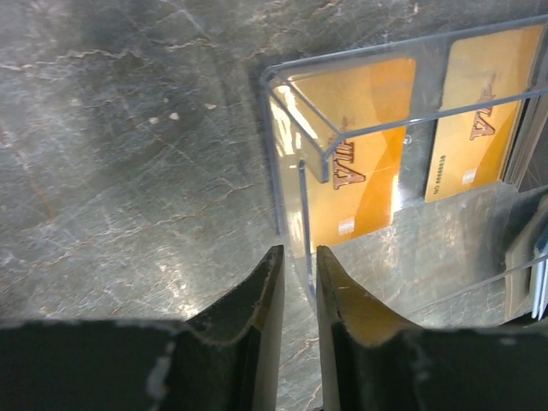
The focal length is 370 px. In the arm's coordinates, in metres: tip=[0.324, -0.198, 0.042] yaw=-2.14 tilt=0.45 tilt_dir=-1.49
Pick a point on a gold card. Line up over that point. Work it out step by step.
Gold card: pixel (491, 59)
Spot straight below the gripper: (273, 206)
Offset right in the picture: about 0.107 m
Offset up in the picture: about 0.059 m
Picture right, in the arm's axes = (cos(yaw), sin(yaw)) = (cos(-2.14), sin(-2.14)) = (-0.539, -0.842)
Picture up, in the arm's axes = (-sin(yaw), cos(yaw)) = (0.842, -0.539)
Move = offset right * picture right + offset up * picture up = 0.107 * (-0.539, -0.842) + 0.059 * (0.842, -0.539) = (-0.008, -0.122) m
Goal = tip + move = (0.324, -0.198) + (-0.008, -0.122) = (0.316, -0.320) m
Distance to move = sqrt((-0.008)^2 + (-0.122)^2) = 0.122 m
Lined up to begin with (within 0.02 m)? 0.122 >= 0.02, so no
